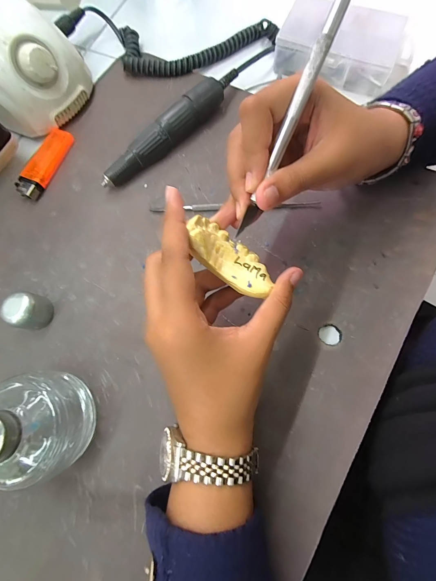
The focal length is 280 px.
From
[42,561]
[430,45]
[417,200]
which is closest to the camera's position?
[42,561]

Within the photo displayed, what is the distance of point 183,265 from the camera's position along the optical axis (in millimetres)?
156

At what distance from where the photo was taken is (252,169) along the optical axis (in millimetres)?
162

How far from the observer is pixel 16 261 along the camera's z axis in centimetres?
26.5

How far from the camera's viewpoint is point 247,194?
170 millimetres

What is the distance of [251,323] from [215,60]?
0.313 metres

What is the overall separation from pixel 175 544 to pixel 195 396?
7.4 centimetres

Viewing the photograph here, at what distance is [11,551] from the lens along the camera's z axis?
0.654ft

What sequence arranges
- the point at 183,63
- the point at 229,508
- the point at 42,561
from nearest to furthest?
1. the point at 229,508
2. the point at 42,561
3. the point at 183,63

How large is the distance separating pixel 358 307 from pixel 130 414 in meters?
0.208

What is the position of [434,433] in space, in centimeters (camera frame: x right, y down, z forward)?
(13.7, 9.1, 17.8)

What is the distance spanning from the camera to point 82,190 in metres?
0.281

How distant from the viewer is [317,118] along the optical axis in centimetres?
16.8

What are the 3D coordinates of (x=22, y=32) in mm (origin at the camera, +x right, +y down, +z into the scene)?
(-174, -230, 250)

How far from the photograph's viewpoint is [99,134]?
0.301 meters

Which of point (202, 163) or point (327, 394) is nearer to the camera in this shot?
point (327, 394)

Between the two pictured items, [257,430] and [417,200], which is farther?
[417,200]

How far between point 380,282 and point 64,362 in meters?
0.277

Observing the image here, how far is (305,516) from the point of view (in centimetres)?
20.0

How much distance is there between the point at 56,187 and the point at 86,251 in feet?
0.265

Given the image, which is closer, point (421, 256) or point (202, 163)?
point (421, 256)

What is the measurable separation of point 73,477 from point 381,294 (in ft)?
0.941

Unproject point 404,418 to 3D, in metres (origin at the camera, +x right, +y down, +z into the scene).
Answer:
(0.137, 0.094, 0.206)
